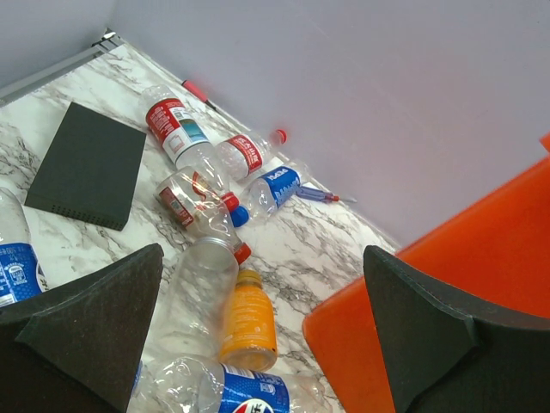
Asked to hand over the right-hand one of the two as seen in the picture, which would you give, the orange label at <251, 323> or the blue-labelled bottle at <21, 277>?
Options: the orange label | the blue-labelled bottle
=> the orange label
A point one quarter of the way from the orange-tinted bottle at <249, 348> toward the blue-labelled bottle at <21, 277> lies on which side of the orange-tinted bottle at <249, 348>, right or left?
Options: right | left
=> left
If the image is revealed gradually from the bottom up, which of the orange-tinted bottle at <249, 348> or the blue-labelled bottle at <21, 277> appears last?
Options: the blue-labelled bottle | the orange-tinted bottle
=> the blue-labelled bottle
